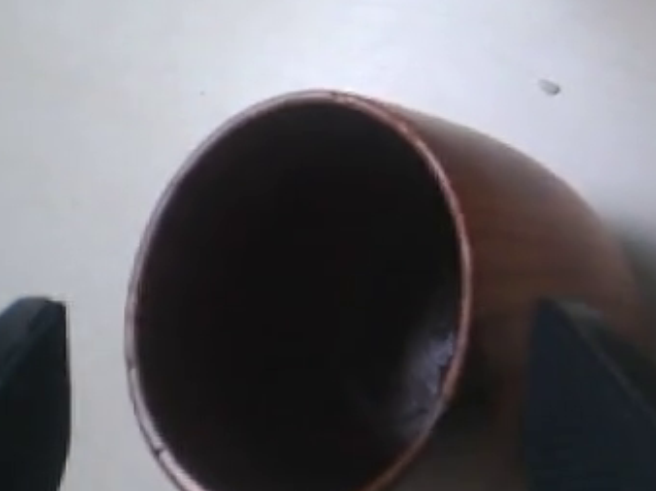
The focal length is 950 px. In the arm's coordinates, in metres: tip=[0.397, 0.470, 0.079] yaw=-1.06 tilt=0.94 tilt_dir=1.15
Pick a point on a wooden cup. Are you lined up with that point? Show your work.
Wooden cup: pixel (350, 257)
Where the gripper would land if lowered straight down: (594, 401)
Offset right in the picture: about -0.037 m
Offset up in the picture: about 0.028 m
Picture right, in the arm's axes = (cos(yaw), sin(yaw)) = (cos(-1.06), sin(-1.06)) = (0.489, -0.872)
Picture up, in the arm's axes = (-sin(yaw), cos(yaw)) = (0.872, 0.489)
Move = offset right * picture right + offset up * picture up = -0.037 * (0.489, -0.872) + 0.028 * (0.872, 0.489) = (0.006, 0.046) m
Goal = tip + move = (0.397, 0.470) + (0.006, 0.046) = (0.403, 0.516) m
Length of the move = sqrt(0.006^2 + 0.046^2) = 0.046 m
Lined up (within 0.02 m)? 0.046 >= 0.02, so no
